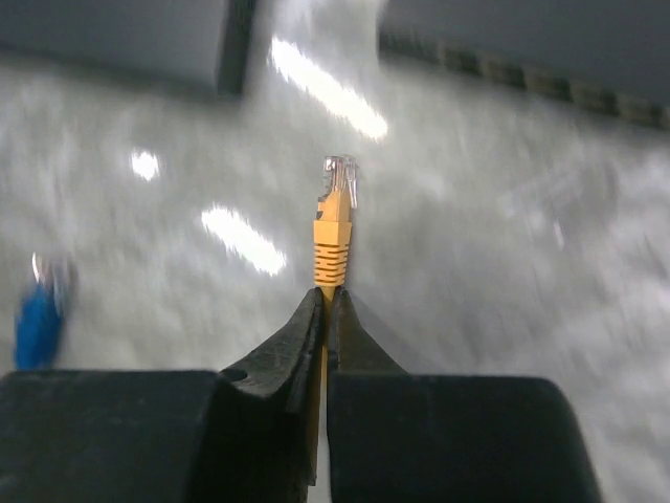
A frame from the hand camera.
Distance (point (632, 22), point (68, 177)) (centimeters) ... 19.2
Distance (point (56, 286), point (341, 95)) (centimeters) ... 13.2
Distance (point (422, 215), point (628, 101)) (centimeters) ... 6.9
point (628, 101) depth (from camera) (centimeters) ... 11.6
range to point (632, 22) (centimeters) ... 11.2
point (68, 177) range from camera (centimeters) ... 15.5
